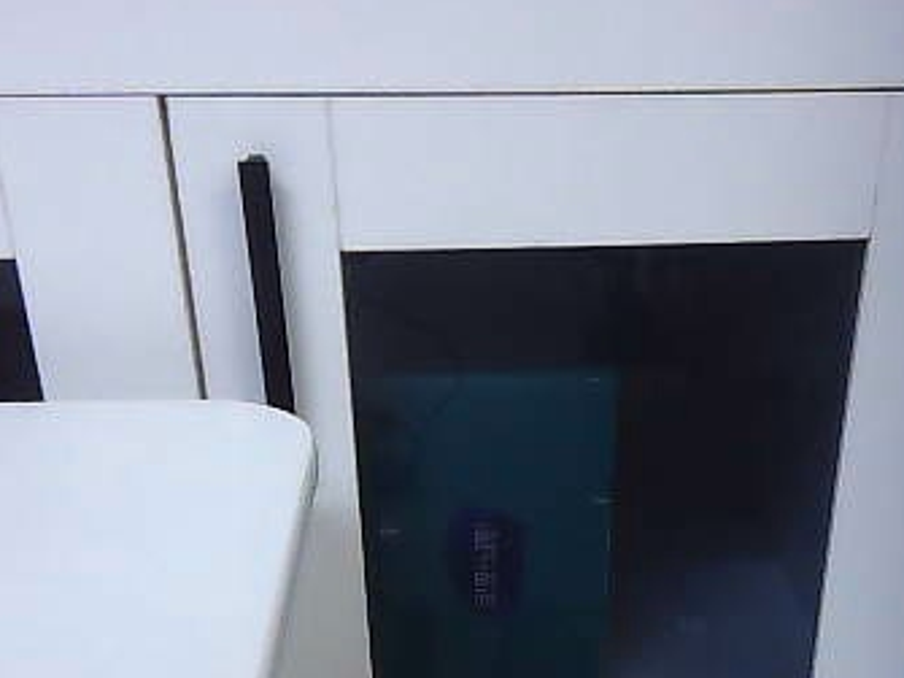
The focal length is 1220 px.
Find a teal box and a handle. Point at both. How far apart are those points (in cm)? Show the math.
Teal box: at (487, 468), depth ≈ 64.9 cm
Handle: at (252, 171), depth ≈ 54.1 cm
Gap across the image ≈ 15.9 cm
Depth gap = 64.9 - 54.1 = 10.8 cm
Distance = √(gap across the image² + depth gap²) = √(15.9² + 10.8²) = 19.2 cm
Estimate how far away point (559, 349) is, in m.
0.621
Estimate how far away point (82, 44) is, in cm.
52.2
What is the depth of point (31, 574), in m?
0.397
